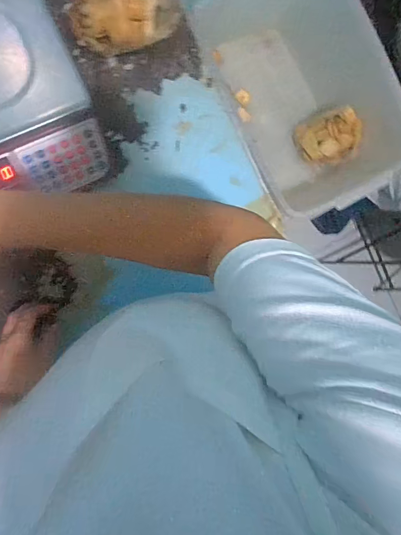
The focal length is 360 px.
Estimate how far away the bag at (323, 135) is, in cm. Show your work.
Edges: (292, 135), (362, 135)
Real span ≈ 15.9 cm
Span in pixels = 362 - 292 = 70 px
Depth = focal length × real span / span in pixels = 360 × 15.9 / 70 = 81.8 cm
